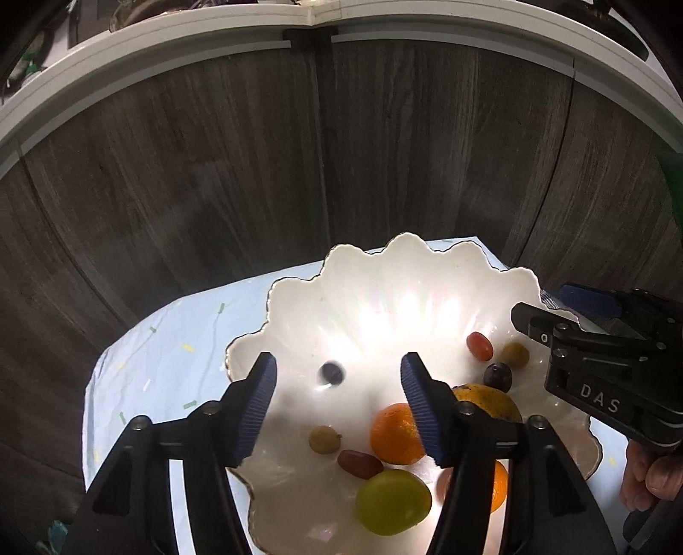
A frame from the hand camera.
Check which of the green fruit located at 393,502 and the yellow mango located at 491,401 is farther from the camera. yellow mango
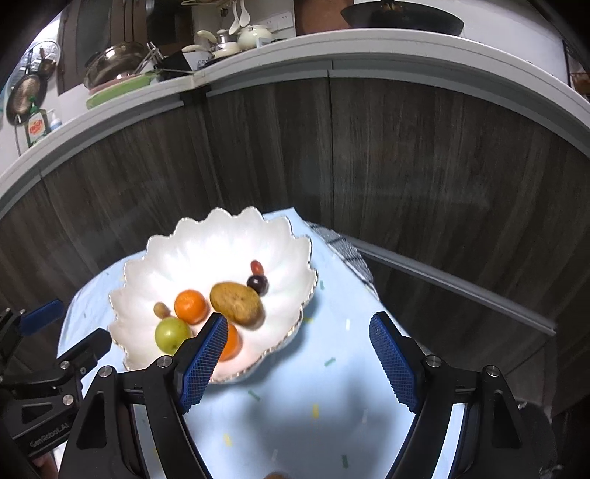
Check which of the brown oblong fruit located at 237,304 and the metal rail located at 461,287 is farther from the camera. metal rail
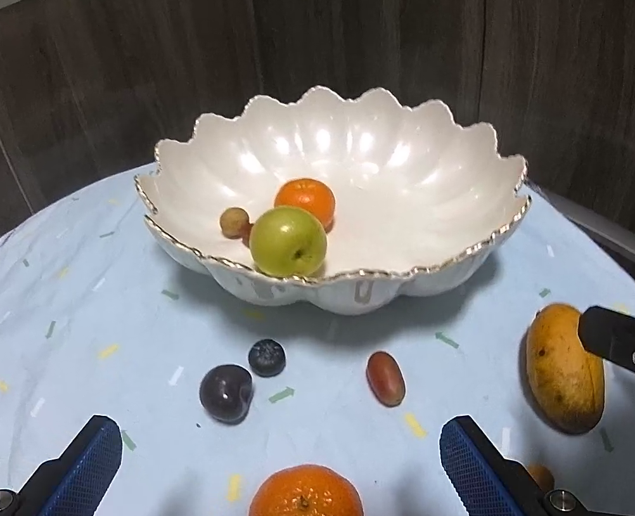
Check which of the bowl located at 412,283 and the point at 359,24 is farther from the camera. point at 359,24
